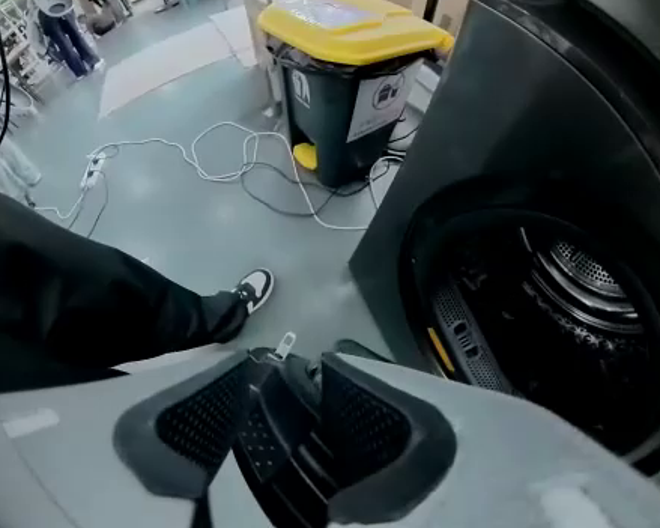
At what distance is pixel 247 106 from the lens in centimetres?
93.4

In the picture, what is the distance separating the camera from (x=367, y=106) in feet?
1.649

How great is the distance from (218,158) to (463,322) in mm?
1018

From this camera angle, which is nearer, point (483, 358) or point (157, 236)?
point (483, 358)

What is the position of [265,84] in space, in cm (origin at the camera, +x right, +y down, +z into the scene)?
(-31.6, -97.7, 98.6)

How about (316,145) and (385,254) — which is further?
(316,145)

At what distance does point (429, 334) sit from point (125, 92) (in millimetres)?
2086

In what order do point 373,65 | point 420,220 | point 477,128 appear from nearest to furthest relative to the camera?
point 477,128
point 420,220
point 373,65

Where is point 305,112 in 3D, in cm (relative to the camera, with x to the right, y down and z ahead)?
(-5.8, -45.8, 59.9)

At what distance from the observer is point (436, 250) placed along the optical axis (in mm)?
354

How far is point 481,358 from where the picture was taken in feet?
1.295

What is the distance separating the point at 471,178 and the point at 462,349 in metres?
0.330

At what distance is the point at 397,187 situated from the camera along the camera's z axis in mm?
337

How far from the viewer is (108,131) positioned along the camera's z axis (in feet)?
2.666

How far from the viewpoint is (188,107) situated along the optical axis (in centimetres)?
90.9

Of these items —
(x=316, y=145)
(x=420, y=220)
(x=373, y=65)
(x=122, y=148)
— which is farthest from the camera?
(x=122, y=148)

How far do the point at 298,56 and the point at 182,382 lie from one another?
0.568 metres

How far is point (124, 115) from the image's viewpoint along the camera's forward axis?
854 millimetres

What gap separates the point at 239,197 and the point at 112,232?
2.036 ft

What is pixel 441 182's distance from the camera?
25.6 cm

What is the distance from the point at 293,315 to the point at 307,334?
76 mm

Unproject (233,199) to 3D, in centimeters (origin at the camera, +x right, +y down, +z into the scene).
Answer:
(-36.9, -25.1, 80.1)

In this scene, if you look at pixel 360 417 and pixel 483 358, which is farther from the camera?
pixel 483 358
